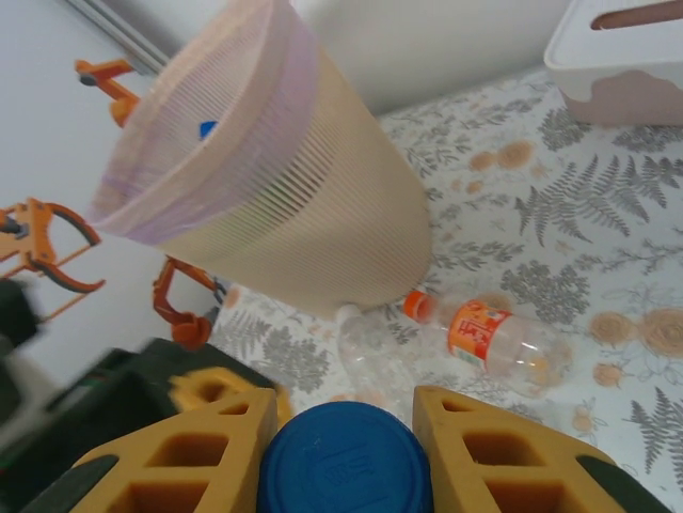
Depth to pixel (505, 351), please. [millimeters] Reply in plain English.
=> Seen from the camera, pixel (505, 351) lies at a depth of 347 mm.
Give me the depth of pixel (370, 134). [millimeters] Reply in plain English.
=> Seen from the camera, pixel (370, 134) lies at a depth of 430 mm.
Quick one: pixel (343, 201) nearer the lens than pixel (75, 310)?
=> yes
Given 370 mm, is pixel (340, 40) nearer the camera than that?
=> no
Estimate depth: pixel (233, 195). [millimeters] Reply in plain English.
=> The z-distance from the camera to pixel (233, 195) is 335 mm.
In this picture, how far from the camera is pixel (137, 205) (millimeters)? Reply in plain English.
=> The depth at pixel (137, 205) is 327 mm.
